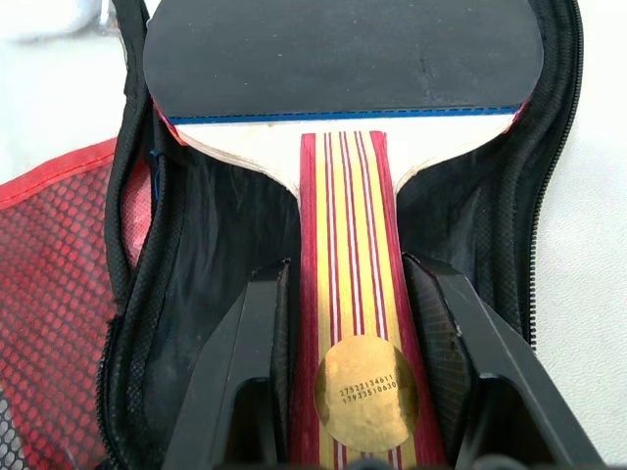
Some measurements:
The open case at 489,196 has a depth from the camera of 12.8 cm.
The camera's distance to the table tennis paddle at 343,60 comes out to 12.5 cm.
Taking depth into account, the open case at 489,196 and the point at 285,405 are 9.8 cm apart.
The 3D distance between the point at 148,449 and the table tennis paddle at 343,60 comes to 13.4 cm.
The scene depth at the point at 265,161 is 11.2 cm.
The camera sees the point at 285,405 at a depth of 6.9 cm.
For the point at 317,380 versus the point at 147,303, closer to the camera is the point at 317,380.
